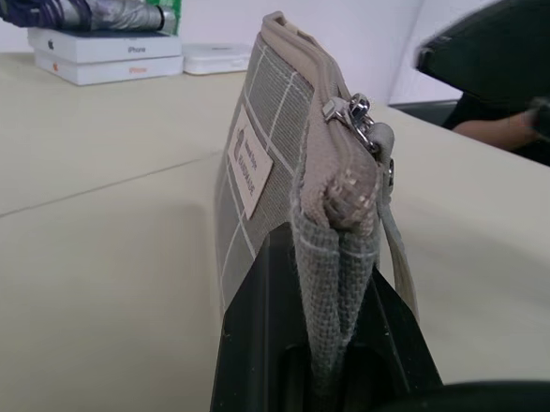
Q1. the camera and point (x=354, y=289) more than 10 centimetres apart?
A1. No.

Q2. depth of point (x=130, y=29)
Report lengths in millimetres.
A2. That's 503 millimetres.

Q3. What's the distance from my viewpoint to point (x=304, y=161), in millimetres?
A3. Roughly 77 millimetres.

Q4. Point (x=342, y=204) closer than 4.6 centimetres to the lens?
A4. No.

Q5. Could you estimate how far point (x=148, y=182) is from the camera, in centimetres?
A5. Roughly 29 centimetres from the viewpoint.

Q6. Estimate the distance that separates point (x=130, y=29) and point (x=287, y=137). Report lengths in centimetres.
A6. Somewhere around 48 centimetres.

